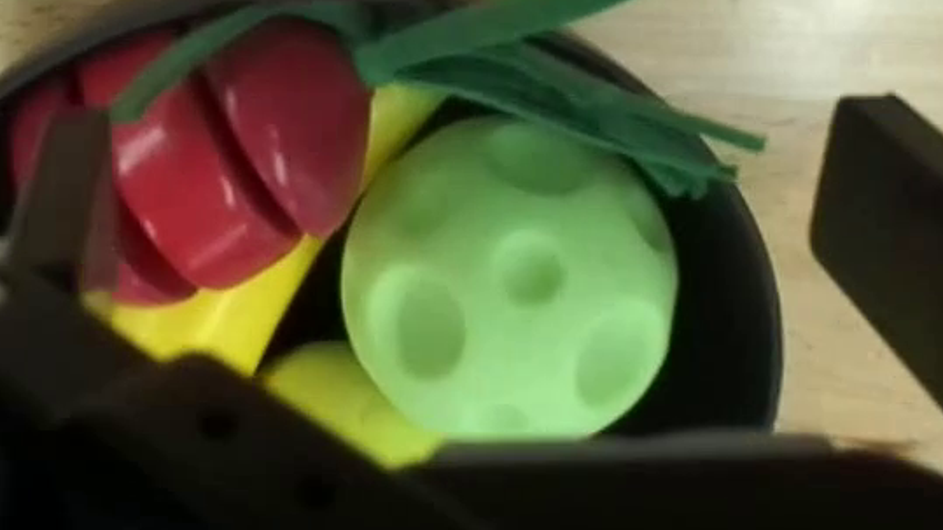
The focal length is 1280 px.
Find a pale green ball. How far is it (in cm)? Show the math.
Position in the image: (518, 275)
Edge pixels: (343, 278), (679, 278)
Apparent span = 679 - 343 = 336 px
Physical span ≈ 5.9 cm
Distance from the camera = focal length × physical span / apparent span = 1280 × 5.9 / 336 = 22.5 cm
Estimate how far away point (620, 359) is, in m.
0.221
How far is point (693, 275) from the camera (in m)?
0.242
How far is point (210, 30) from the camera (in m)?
0.204
